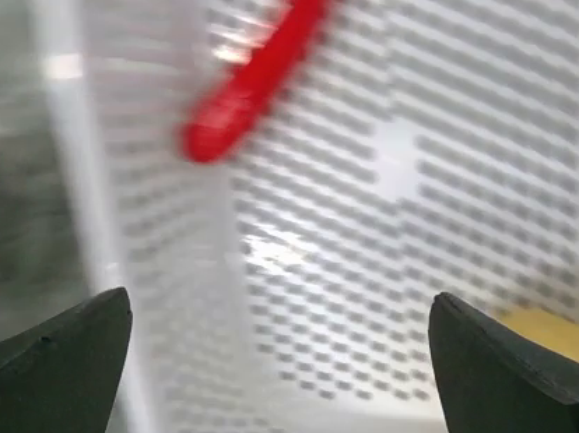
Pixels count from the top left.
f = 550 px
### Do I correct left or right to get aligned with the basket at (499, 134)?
right

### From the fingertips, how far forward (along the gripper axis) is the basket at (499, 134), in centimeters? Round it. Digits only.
12

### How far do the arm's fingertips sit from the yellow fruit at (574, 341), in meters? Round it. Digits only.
0.15

